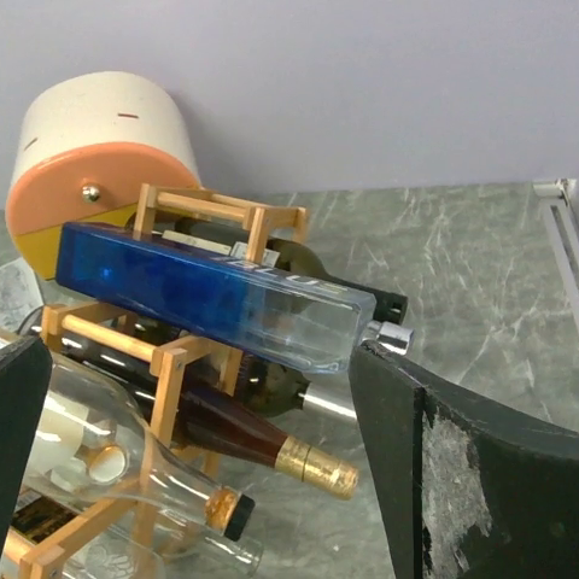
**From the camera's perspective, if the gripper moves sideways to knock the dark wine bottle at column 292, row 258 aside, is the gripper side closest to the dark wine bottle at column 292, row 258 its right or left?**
right

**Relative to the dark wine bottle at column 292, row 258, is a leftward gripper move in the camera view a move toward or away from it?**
away from

